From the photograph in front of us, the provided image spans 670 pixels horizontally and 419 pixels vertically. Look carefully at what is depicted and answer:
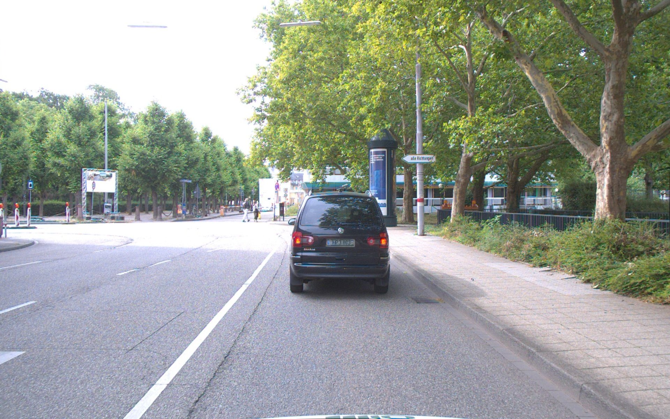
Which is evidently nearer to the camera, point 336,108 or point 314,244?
point 314,244

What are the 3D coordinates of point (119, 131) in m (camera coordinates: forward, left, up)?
(55.12, 21.61, 6.95)

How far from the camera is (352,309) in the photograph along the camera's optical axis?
8514 millimetres

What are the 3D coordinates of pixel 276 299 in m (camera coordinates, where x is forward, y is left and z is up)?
(9.26, 1.05, -1.46)

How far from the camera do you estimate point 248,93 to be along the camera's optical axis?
31758mm

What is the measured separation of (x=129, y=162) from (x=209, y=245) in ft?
96.7

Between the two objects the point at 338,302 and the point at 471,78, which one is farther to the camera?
the point at 471,78

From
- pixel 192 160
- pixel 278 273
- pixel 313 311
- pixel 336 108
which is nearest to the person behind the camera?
pixel 313 311

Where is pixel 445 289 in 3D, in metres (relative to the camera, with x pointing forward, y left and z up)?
(9.69, -1.81, -1.37)

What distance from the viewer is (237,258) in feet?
51.4

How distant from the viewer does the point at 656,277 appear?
7978mm

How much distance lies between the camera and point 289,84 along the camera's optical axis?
28735 millimetres

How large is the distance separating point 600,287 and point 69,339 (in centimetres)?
778

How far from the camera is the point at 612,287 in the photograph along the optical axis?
878 cm

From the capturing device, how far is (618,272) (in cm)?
861

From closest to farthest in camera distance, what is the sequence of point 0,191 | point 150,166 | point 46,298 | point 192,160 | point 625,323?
1. point 625,323
2. point 46,298
3. point 0,191
4. point 150,166
5. point 192,160

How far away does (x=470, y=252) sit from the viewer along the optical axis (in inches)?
605

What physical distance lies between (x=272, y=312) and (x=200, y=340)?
5.99 feet

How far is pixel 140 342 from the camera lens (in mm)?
6187

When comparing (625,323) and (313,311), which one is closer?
(625,323)

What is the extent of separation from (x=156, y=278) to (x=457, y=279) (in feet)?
19.3

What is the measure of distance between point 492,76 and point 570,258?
10.9 metres

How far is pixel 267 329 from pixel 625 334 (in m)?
4.13
